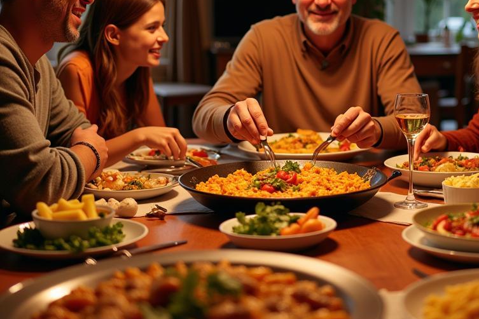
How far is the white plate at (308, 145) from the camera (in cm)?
215.6
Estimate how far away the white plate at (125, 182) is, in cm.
170.1
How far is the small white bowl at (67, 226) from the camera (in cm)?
129.2
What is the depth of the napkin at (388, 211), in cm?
165.0
